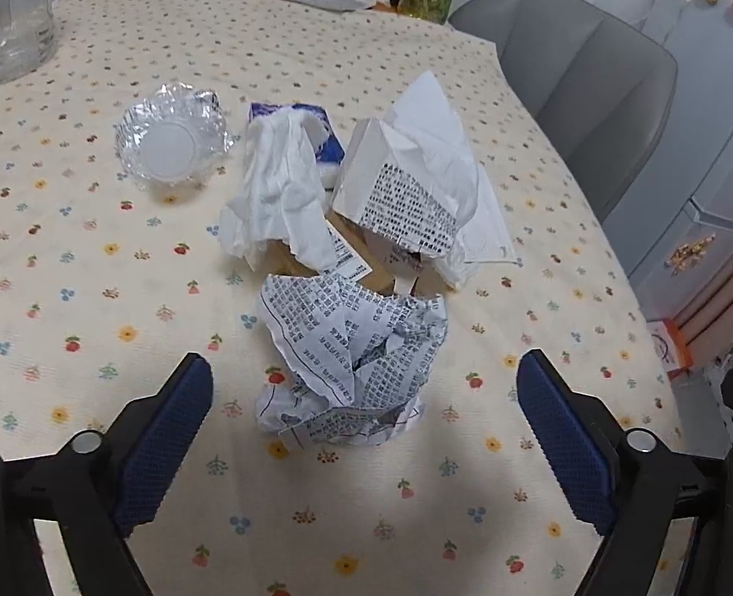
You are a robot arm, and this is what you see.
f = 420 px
flowered tablecloth (x, y): (20, 283)
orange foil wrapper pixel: Not in this picture.
the white tissue at (280, 187) camera depth: 15 centimeters.
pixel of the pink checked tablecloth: Pink checked tablecloth not visible.
